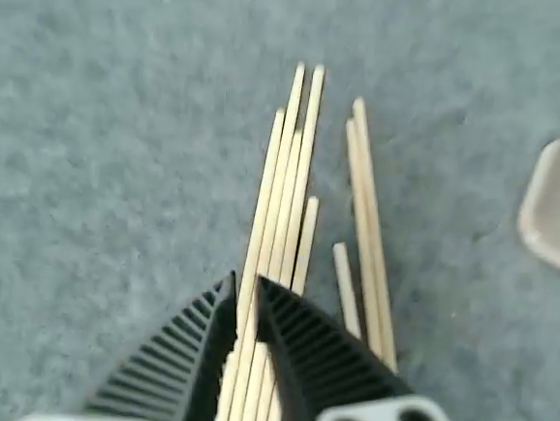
### How far is the surface at [166, 243] located from the surface at [306, 390]?
Options: 13.2cm | 18.6cm
13.2cm

### How far is the surface at [73, 226] from where the picture was taken?
Options: 10.7cm | 20.2cm
20.2cm

### Camera distance of the surface at [97, 31]?
Options: 10.4cm | 22.2cm
22.2cm

### Who's closer to the camera, the surface at [340, 378] or the surface at [91, 135]?
Options: the surface at [340, 378] | the surface at [91, 135]
the surface at [340, 378]

### The surface at [166, 243] is how far from the camera?
Options: 20.1cm | 43.7cm
20.1cm

### What's the depth of the surface at [538, 140] in this frame?
Options: 54.0cm | 35.3cm | 23.1cm
23.1cm

